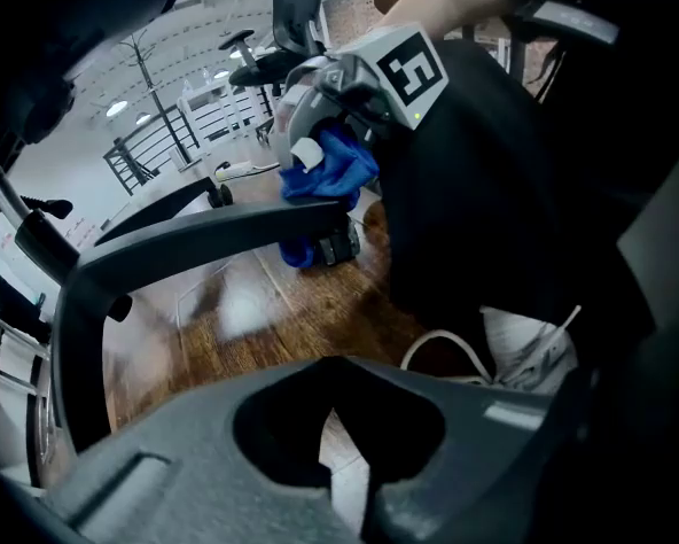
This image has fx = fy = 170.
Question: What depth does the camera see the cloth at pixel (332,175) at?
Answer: 0.144 metres.

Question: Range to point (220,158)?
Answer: 0.931 metres.

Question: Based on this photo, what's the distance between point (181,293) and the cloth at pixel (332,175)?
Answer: 0.315 metres.

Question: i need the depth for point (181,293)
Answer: 0.241 metres.

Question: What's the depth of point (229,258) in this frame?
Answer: 0.270 metres.

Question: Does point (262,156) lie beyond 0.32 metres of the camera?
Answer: Yes.

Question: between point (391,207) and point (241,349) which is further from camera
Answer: Point (391,207).

